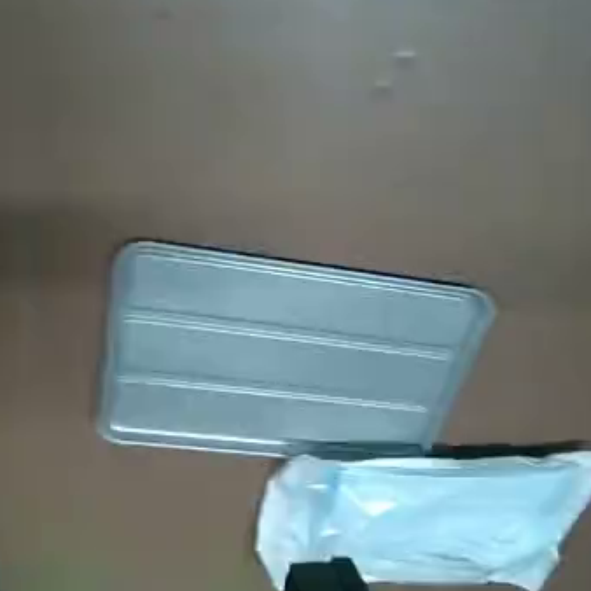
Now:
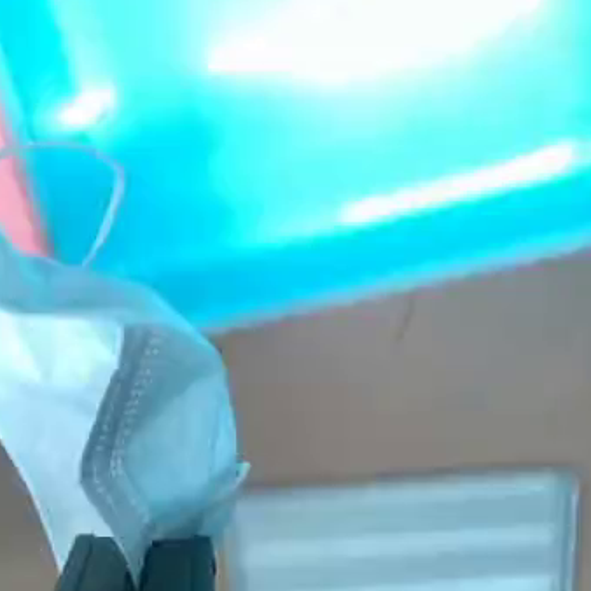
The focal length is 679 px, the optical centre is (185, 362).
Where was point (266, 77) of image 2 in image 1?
out of view
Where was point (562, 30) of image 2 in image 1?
out of view
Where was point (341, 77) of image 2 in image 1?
out of view
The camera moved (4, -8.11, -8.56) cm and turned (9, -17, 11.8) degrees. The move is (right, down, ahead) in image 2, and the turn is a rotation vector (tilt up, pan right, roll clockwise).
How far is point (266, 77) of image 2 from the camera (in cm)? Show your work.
In image 1: out of view, so can't triangulate
Depth: about 35.3 cm
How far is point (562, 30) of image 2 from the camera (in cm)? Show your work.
In image 1: out of view, so can't triangulate
Depth: about 32.8 cm
